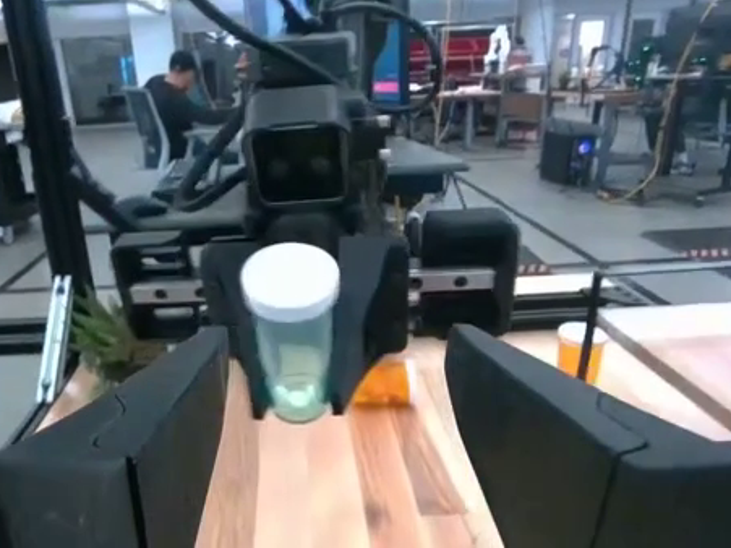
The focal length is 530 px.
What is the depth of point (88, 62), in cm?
438.5
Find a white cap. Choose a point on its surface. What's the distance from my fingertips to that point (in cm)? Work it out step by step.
Where the fingertips would meet: pixel (341, 348), depth ≈ 10.9 cm
White cap: pixel (289, 273), depth ≈ 15.3 cm
Forward = object depth − fingertip depth = 15.3 − 10.9 = 4.4 cm
Right of the fingertips ≈ -1.1 cm
Down from the fingertips ≈ -1.4 cm
Distance = √(forward² + right² + down²) = √(4.4² + (-1.1)² + (-1.4)²) = 4.7 cm
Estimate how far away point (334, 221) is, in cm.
25.0
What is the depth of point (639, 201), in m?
4.130
